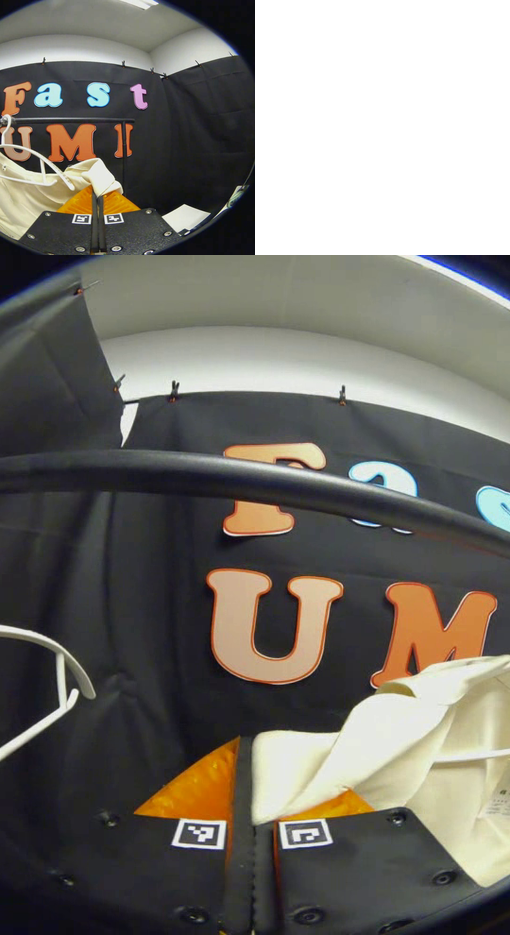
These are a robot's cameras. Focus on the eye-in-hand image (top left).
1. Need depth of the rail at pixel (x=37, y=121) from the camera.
Close to 25.8 cm.
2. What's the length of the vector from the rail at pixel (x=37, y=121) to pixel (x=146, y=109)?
They're about 104.2 cm apart.
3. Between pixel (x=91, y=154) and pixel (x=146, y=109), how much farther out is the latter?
Looks like 34.2 cm.
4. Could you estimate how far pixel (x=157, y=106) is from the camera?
Its depth is about 125.5 cm.
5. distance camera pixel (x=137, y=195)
It's roughly 99.8 cm from the lens.
